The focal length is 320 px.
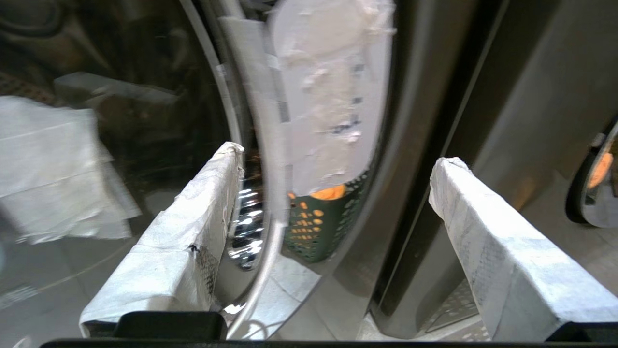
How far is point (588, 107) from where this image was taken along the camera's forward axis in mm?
210

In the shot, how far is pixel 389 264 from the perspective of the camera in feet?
1.114

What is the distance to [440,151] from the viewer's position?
0.227 metres

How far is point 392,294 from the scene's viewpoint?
0.395 m

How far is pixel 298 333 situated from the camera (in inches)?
12.91

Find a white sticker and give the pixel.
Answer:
(328, 96)

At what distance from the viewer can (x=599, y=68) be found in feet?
0.598
